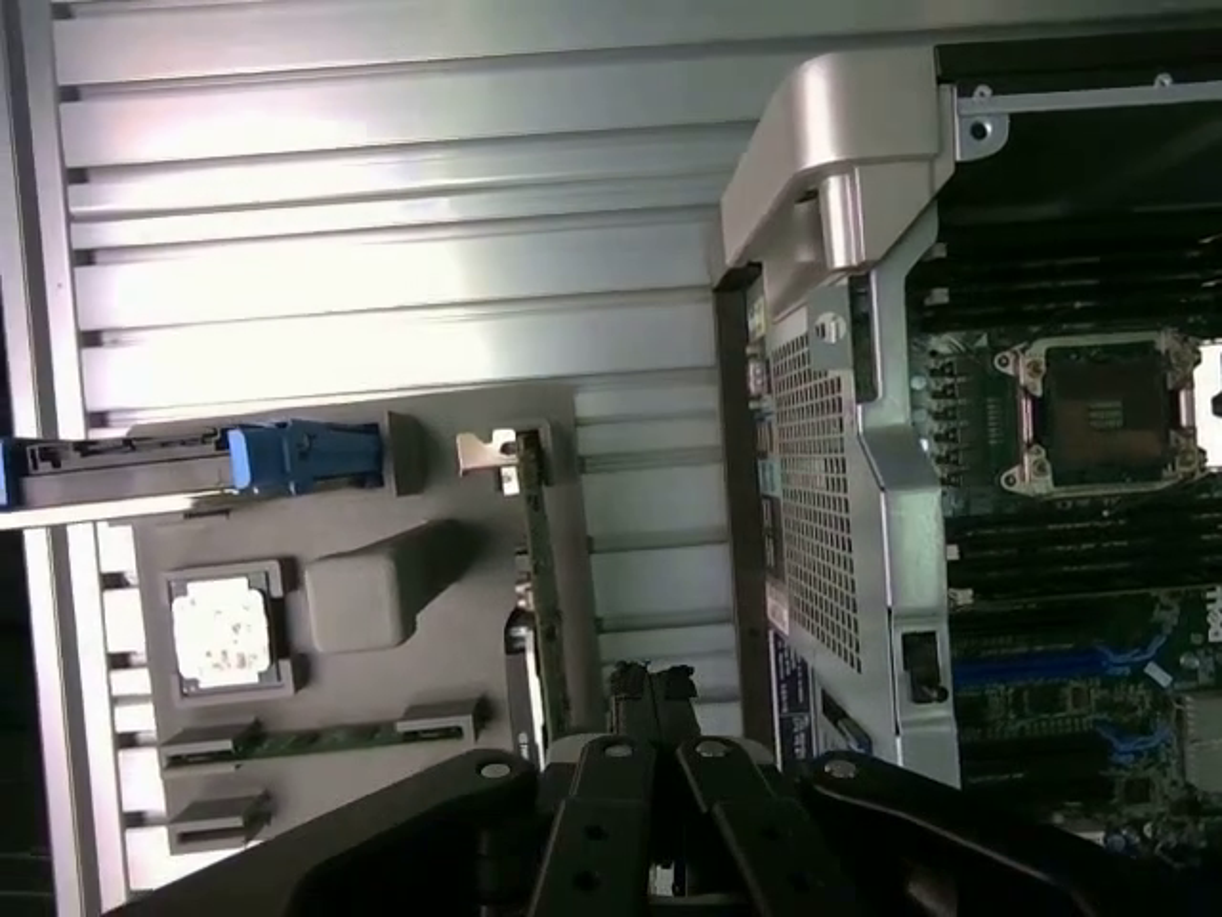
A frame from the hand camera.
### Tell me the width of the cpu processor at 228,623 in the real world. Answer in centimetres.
4.9 centimeters

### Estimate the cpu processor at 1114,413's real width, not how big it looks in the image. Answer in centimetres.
8.2 centimeters

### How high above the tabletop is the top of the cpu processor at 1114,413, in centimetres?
1.8 centimeters

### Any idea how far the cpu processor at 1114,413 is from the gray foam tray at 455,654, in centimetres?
33.5 centimeters

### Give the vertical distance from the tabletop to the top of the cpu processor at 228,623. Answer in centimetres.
2.3 centimeters

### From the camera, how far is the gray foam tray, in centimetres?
36.7 centimeters

